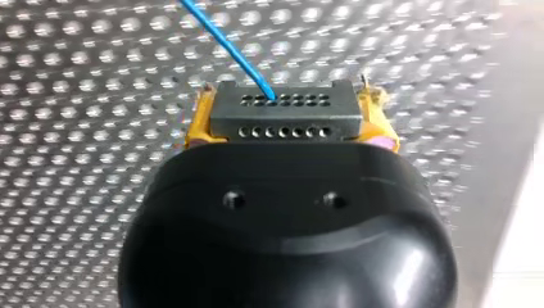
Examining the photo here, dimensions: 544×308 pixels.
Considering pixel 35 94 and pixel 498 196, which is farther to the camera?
pixel 498 196

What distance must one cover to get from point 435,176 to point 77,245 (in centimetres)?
32.9

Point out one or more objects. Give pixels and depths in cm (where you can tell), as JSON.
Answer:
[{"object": "blue cable", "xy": [225, 45]}, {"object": "grey connector", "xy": [285, 114], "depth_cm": 12.1}]

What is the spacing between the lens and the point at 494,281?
0.377 metres

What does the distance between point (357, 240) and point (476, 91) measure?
253 mm

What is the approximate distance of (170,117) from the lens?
295 millimetres

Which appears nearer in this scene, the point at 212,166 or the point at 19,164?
the point at 212,166

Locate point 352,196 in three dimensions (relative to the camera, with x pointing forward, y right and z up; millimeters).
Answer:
(79, 17, -8)

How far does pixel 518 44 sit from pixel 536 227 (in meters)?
0.174

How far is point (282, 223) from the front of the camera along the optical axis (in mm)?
73

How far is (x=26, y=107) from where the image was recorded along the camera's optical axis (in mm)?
294

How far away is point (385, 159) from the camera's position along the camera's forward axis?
90mm

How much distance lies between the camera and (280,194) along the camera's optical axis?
79 millimetres

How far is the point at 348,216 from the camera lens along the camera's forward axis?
0.074 meters

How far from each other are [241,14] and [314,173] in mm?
199

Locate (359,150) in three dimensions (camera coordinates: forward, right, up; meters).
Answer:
(0.091, 0.021, 0.002)

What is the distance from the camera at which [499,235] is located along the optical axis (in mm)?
346

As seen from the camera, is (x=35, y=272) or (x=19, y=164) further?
(x=35, y=272)
